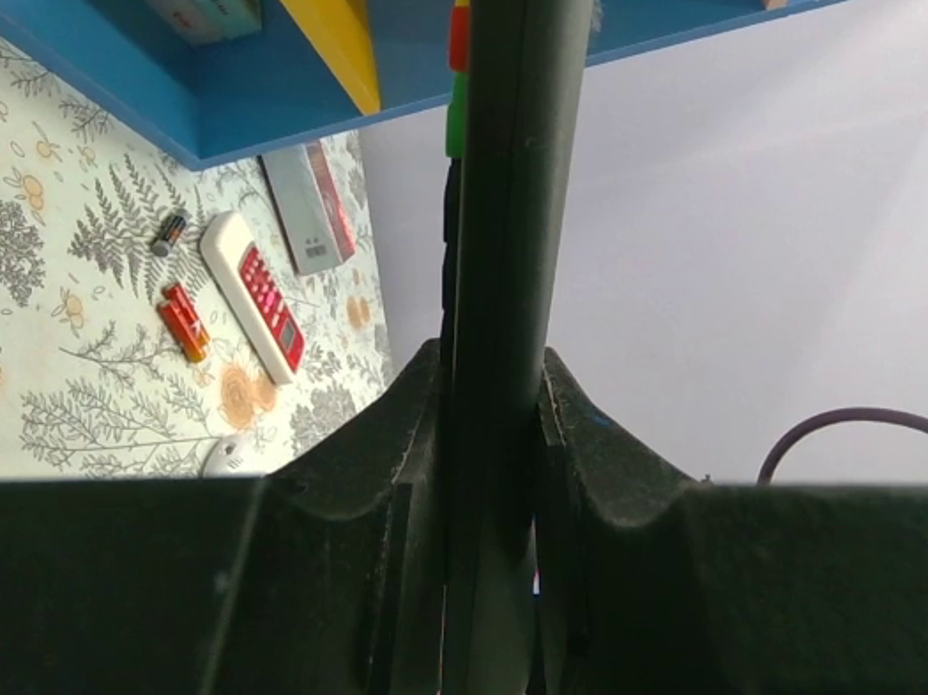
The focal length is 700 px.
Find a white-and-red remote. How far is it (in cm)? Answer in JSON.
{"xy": [232, 253], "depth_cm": 47.7}
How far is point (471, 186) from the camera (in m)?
0.080
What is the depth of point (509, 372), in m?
0.094
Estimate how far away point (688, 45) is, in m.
0.922
